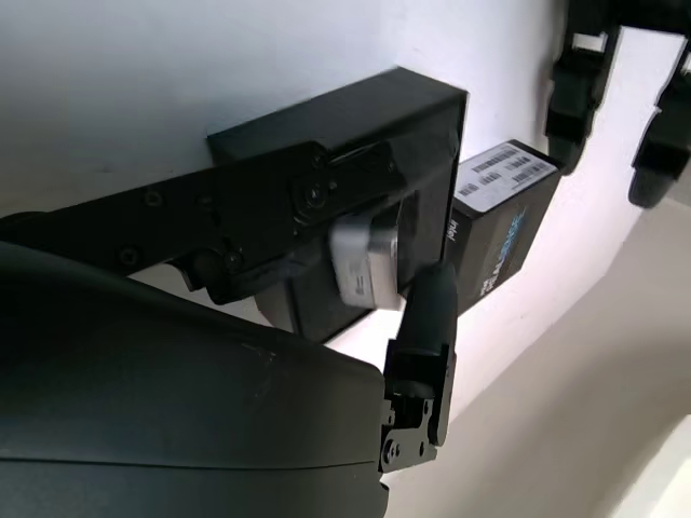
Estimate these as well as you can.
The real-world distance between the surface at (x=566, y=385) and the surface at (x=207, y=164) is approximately thirty-one inches.
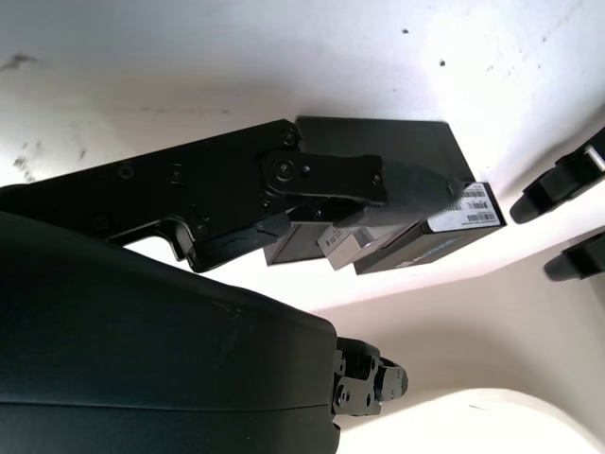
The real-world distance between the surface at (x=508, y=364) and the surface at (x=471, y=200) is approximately thirty inches.
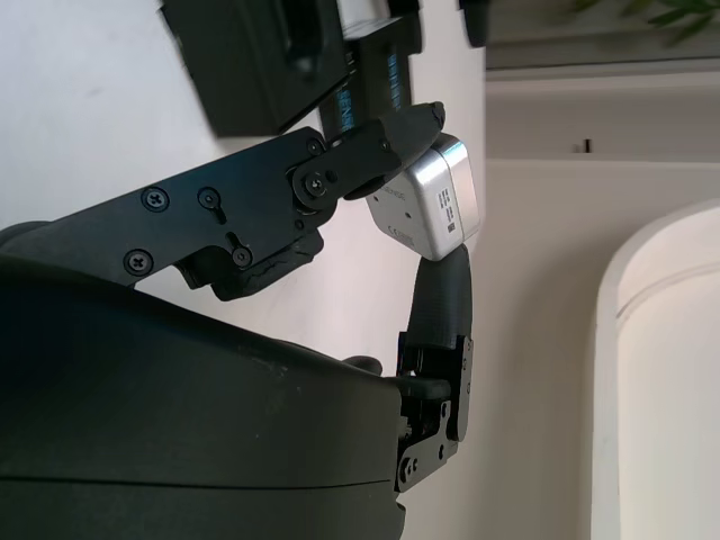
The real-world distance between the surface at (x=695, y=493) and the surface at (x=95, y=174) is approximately twenty-nine inches.
